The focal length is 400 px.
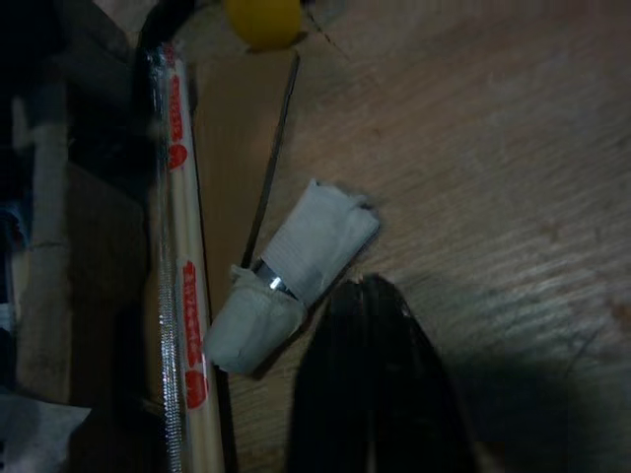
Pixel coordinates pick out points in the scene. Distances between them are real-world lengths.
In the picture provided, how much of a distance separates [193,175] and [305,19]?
3.23 inches

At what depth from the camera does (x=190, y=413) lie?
12.2 cm

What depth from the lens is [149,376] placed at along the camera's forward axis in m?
0.135

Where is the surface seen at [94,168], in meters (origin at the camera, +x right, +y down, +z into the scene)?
(-0.084, -0.026, 0.149)

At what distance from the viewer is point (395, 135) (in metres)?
0.136

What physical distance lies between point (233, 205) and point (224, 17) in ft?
0.325

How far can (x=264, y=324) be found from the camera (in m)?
0.120

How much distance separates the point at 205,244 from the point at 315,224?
44 mm

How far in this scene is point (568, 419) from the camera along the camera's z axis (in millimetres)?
94

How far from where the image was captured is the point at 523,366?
100 mm

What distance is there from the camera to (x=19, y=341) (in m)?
0.104

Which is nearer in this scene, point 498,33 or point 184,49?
point 498,33

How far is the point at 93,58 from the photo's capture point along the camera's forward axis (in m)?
0.156

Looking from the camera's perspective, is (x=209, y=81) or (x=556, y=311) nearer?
(x=556, y=311)

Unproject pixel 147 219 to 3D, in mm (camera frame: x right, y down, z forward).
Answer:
(-70, -7, 163)

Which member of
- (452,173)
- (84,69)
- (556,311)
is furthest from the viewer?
(84,69)

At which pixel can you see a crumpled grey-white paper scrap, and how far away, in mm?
(292, 271), 124 mm

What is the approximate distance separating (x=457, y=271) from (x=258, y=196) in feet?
0.240
